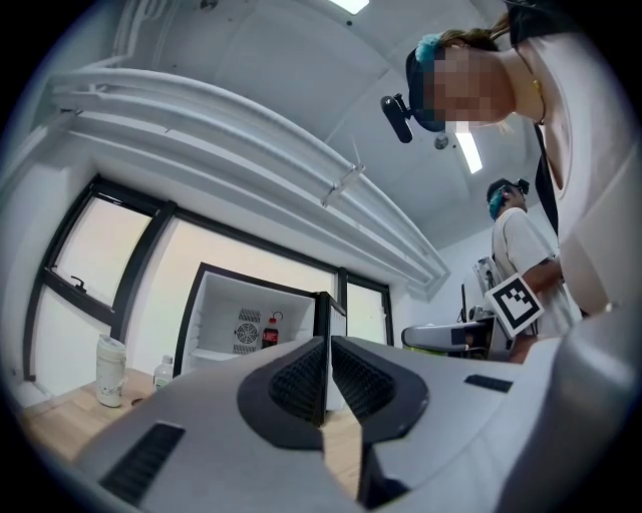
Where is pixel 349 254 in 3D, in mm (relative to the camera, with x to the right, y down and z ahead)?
(257, -25, 1406)

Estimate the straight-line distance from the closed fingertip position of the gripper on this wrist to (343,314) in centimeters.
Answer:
72.8

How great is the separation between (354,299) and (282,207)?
1.18 meters

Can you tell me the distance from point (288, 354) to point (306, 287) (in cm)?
131.6

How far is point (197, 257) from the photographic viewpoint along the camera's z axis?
2.978ft

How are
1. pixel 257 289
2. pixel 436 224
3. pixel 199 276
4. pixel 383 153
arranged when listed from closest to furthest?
pixel 199 276 → pixel 257 289 → pixel 383 153 → pixel 436 224

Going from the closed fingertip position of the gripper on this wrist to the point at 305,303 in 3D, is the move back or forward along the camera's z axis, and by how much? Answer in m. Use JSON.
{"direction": "forward", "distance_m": 0.433}

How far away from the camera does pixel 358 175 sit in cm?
87.4

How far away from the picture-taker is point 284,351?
0.08 meters

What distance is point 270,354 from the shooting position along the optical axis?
7.9 centimetres

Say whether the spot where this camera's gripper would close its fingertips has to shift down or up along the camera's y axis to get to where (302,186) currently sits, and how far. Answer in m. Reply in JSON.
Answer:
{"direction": "up", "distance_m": 0.547}

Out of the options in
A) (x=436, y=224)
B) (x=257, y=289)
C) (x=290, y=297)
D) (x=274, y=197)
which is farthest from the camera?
(x=436, y=224)

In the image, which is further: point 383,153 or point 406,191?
point 406,191

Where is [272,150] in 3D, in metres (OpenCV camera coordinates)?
(-0.303, -0.653, 0.785)

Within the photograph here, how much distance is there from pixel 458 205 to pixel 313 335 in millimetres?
3455

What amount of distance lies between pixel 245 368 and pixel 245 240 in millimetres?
1257

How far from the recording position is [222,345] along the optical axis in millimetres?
460

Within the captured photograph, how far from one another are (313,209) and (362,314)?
4.015 ft

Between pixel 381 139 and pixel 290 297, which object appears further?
pixel 381 139

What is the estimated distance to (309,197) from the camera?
1.13 metres

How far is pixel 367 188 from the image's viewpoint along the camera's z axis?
0.98 meters

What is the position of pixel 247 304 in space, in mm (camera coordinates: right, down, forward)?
(-313, 195, 581)

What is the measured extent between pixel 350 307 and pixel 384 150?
80.81 inches

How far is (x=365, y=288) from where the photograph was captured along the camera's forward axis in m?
1.81

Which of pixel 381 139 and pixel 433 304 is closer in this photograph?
pixel 381 139

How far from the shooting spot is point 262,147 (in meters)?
0.76

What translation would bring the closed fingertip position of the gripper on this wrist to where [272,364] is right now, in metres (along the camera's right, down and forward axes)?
(-0.034, 0.002, -0.043)
